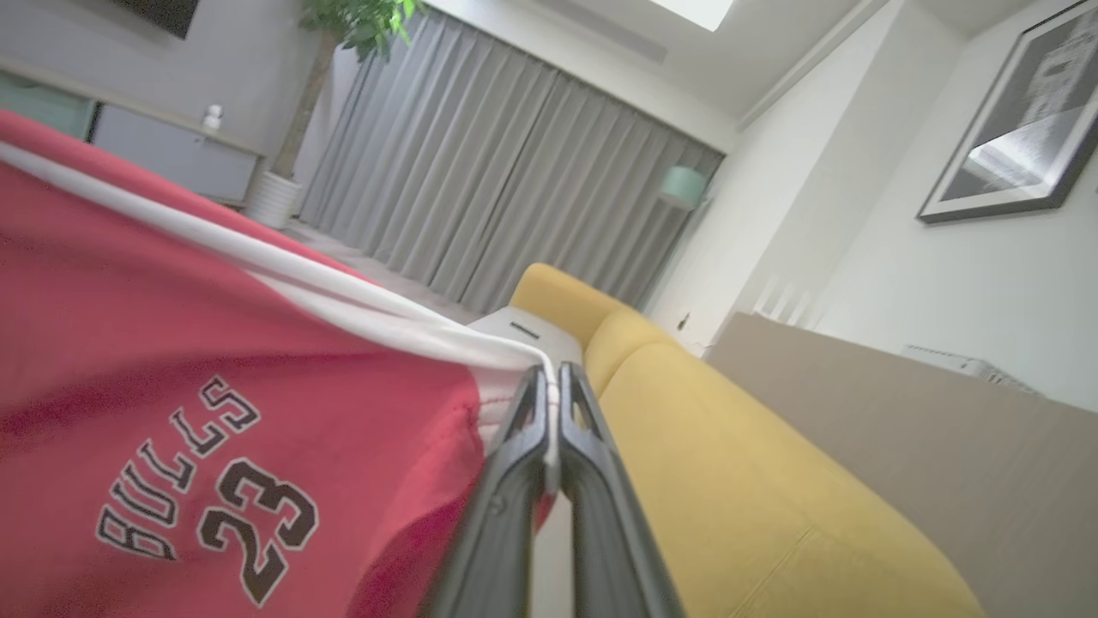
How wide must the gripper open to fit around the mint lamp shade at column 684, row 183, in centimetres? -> 29.1cm
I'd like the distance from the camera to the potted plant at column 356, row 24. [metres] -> 2.667m
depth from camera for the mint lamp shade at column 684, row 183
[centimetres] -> 286.0cm
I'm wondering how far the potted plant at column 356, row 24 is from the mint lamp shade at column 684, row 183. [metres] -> 2.379m
